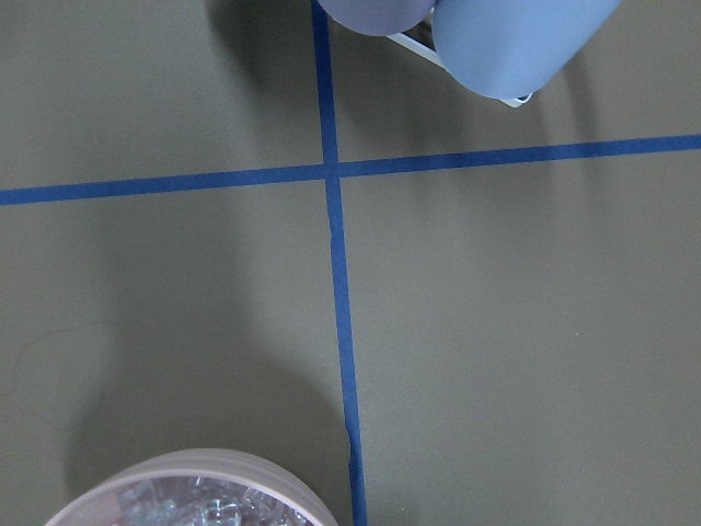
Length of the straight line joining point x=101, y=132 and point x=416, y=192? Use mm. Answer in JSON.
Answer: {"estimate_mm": 213}
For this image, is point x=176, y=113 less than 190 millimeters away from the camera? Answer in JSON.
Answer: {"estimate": false}
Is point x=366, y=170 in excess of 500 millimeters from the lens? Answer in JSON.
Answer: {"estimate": false}
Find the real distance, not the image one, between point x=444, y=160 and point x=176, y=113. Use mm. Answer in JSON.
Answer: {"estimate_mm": 180}
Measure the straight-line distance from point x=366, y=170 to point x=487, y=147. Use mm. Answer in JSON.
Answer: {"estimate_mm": 84}
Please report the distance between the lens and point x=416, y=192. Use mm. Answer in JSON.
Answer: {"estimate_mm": 343}
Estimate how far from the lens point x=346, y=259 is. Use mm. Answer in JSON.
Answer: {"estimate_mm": 345}
